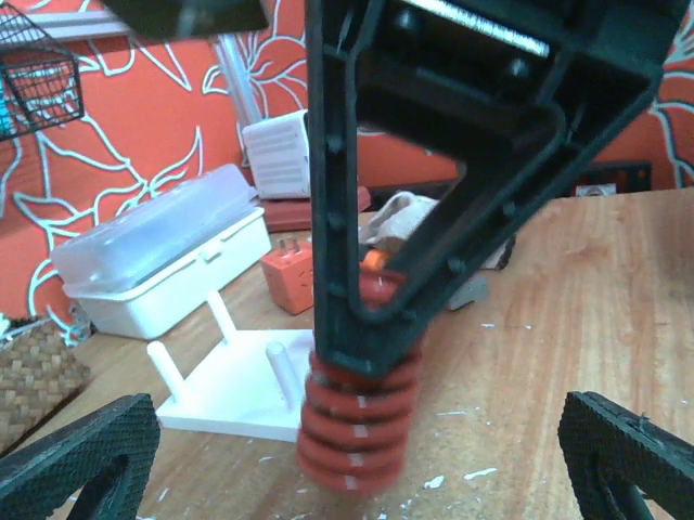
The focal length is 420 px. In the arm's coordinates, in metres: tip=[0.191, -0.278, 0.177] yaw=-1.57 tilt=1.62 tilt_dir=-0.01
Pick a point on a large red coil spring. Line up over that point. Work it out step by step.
Large red coil spring: pixel (355, 417)
Spot straight below the gripper: (357, 413)
Error right in the picture ≈ -0.001 m
Error up in the picture ≈ 0.000 m
Picture right, in the arm's axes = (cos(yaw), sin(yaw)) = (cos(-1.57), sin(-1.57)) = (0.001, -1.000)
Picture up, in the arm's axes = (-sin(yaw), cos(yaw)) = (1.000, 0.001)
Move = error right * picture right + error up * picture up = -0.001 * (0.001, -1.000) + 0.000 * (1.000, 0.001) = (0.000, 0.001) m
Target = tip + move = (0.191, -0.278) + (0.000, 0.001) = (0.191, -0.277) m
Length of the move = sqrt(0.000^2 + 0.001^2) = 0.001 m
Lined up before moving (within 0.02 m)? 0.001 < 0.02, so yes
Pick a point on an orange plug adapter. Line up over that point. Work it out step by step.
Orange plug adapter: pixel (287, 268)
Spot straight below the gripper: (357, 413)
Error right in the picture ≈ -0.106 m
Error up in the picture ≈ 0.348 m
Picture right, in the arm's axes = (cos(yaw), sin(yaw)) = (cos(-1.57), sin(-1.57)) = (0.001, -1.000)
Picture up, in the arm's axes = (-sin(yaw), cos(yaw)) = (1.000, 0.001)
Move = error right * picture right + error up * picture up = -0.106 * (0.001, -1.000) + 0.348 * (1.000, 0.001) = (0.348, 0.106) m
Target = tip + move = (0.191, -0.278) + (0.348, 0.106) = (0.539, -0.172) m
Length of the move = sqrt(0.348^2 + 0.106^2) = 0.364 m
Lined up before moving (within 0.02 m)? 0.364 >= 0.02, so no
